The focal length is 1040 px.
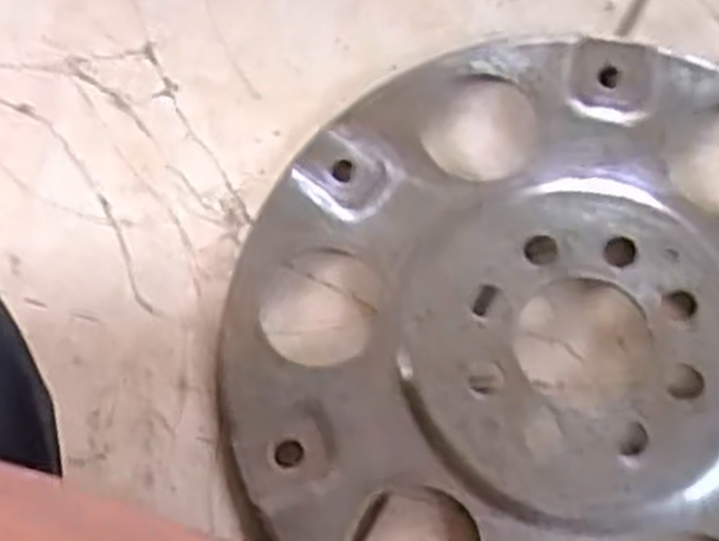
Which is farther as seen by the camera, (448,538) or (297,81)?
(297,81)

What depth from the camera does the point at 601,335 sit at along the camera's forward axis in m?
0.393

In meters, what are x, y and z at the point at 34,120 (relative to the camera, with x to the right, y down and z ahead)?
(-0.140, -0.064, 0.447)

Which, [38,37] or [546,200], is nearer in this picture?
[546,200]

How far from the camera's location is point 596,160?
1.356 feet

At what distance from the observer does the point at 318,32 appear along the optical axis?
455 mm

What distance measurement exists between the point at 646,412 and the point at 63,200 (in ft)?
0.816

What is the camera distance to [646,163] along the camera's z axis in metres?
0.415

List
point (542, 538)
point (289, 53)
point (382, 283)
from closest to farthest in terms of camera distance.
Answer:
point (542, 538) < point (382, 283) < point (289, 53)

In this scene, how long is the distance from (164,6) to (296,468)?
0.213 metres

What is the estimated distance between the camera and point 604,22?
0.440 m

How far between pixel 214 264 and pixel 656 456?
0.184 meters

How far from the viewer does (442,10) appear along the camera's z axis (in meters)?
0.447

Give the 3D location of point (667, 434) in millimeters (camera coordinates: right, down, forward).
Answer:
(110, 58, 373)

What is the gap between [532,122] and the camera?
16.66 inches

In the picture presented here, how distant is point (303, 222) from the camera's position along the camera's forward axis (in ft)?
1.369

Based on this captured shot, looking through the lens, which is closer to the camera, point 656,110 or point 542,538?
point 542,538

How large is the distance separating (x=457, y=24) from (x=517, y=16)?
0.094ft

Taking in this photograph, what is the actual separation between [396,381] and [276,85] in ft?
0.463

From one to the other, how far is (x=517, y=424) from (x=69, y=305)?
184 mm

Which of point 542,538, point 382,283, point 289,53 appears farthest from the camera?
point 289,53

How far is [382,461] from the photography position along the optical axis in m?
0.380

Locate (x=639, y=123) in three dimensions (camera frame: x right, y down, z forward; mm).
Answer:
(112, -59, 421)
